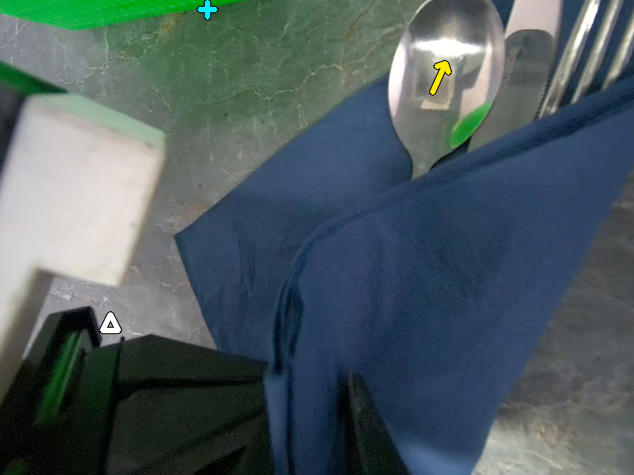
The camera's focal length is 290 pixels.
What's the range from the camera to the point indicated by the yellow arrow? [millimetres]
about 89 mm
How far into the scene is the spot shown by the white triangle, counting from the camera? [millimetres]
about 215 mm
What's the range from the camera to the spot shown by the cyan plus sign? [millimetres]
about 149 mm
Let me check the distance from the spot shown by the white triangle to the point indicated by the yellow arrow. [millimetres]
about 251 mm
